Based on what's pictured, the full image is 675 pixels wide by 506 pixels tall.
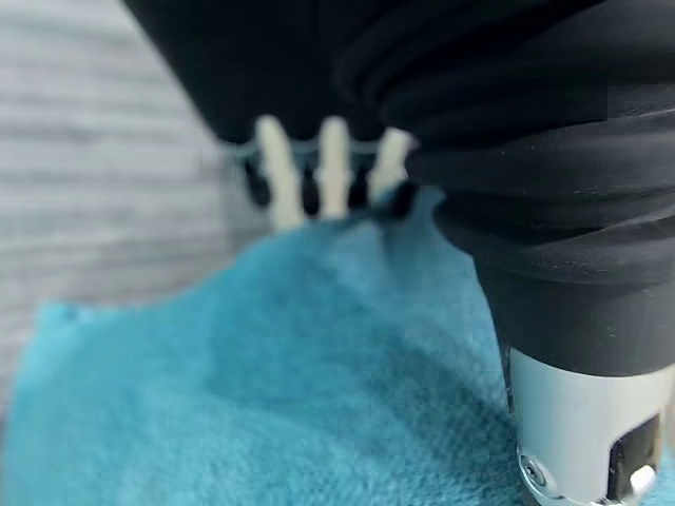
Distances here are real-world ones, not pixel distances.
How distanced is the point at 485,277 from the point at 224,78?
0.089 m

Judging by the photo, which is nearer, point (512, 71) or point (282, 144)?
point (512, 71)

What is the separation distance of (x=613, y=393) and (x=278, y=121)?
0.384 feet

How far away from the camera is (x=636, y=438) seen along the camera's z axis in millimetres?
70

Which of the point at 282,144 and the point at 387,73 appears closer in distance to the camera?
the point at 387,73

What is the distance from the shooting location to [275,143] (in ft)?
0.602

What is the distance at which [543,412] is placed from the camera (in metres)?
0.073

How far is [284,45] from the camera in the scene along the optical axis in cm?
8.4

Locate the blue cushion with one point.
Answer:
[264, 389]

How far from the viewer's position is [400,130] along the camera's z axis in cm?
7.5

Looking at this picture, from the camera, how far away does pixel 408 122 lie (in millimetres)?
69

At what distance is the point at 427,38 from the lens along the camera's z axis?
5.3 centimetres

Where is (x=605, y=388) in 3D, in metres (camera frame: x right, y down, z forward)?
(0.052, 0.023, 0.065)

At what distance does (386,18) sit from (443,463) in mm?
103

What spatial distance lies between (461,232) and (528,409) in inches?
1.75

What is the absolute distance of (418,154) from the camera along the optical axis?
71 millimetres

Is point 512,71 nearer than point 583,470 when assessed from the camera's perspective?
Yes

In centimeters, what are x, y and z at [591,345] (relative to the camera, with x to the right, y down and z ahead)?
(4.7, 1.4, 6.3)
